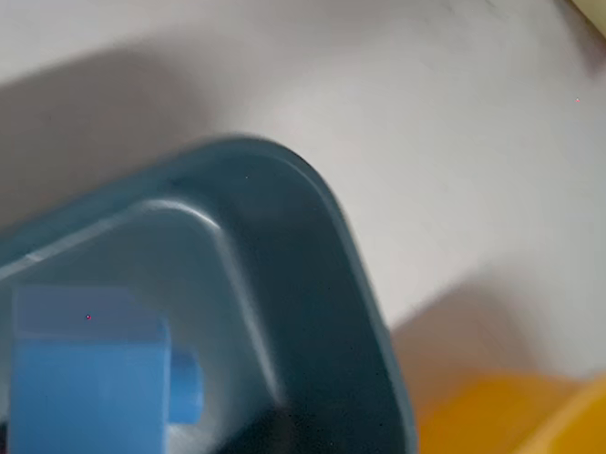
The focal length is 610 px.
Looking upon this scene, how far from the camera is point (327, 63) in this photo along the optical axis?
33.9 centimetres

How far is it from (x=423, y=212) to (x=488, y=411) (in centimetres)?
9.8

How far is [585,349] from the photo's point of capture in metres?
0.467

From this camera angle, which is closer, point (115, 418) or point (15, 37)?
point (115, 418)

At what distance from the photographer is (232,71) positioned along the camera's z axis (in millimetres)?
299

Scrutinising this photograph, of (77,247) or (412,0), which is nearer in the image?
(77,247)

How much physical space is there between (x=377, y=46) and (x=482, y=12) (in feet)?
0.301

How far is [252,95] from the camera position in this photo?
307 millimetres

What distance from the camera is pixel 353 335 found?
0.266 metres

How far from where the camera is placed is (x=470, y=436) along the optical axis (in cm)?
33.8

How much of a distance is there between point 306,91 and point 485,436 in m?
0.171

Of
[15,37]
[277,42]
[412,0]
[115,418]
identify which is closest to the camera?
[115,418]

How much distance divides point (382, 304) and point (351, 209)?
5.0cm

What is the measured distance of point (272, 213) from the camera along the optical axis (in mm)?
261

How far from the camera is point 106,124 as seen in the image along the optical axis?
0.255m

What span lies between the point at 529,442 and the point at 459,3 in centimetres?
23.0

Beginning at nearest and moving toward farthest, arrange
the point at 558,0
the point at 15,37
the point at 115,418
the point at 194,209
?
1. the point at 115,418
2. the point at 15,37
3. the point at 194,209
4. the point at 558,0

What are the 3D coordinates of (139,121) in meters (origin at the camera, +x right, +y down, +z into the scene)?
(-0.072, -0.044, 0.266)

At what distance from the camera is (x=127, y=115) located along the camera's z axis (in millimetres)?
261

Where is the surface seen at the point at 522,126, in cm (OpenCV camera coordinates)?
(12.4, -6.1, 43.9)

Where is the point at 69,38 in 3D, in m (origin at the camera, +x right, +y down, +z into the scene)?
(-0.098, -0.076, 0.244)

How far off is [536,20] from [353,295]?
0.275 meters

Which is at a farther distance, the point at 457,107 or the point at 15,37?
the point at 457,107
